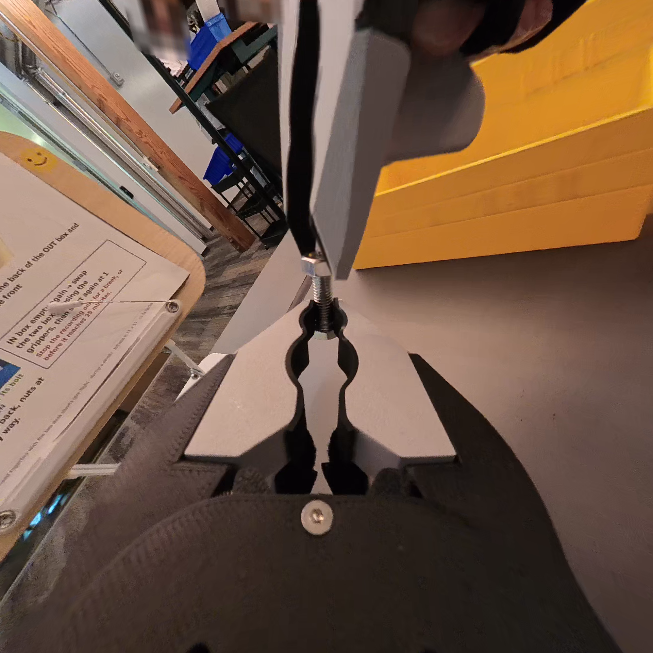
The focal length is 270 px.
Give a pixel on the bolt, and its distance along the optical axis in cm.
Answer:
(321,295), 12.7 cm

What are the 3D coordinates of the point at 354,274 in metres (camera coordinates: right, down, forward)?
(0.039, -0.072, 0.380)

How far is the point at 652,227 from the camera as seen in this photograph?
7.98 inches

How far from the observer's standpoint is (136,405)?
7.546 ft

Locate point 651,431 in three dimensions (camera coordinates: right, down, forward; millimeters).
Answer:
(172, 55, 145)

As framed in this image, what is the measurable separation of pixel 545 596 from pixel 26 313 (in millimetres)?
347

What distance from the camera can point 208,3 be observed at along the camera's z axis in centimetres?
158.5

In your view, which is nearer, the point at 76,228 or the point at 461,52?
the point at 461,52

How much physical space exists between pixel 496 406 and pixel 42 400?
0.352 meters

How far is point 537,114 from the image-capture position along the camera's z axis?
30.8 centimetres

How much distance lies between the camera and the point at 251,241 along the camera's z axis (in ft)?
9.966

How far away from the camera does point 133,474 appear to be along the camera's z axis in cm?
6.1

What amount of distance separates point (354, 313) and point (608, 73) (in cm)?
38.1

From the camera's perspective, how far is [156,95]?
4104 millimetres

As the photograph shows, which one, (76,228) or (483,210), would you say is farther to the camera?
(76,228)

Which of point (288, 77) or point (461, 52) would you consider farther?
point (288, 77)

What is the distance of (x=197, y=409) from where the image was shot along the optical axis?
7.6 centimetres

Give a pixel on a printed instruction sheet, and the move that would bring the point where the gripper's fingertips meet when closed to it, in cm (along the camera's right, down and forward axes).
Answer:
[67, 282], offset (-23.6, -2.5, 9.7)

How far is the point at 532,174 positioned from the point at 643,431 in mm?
168
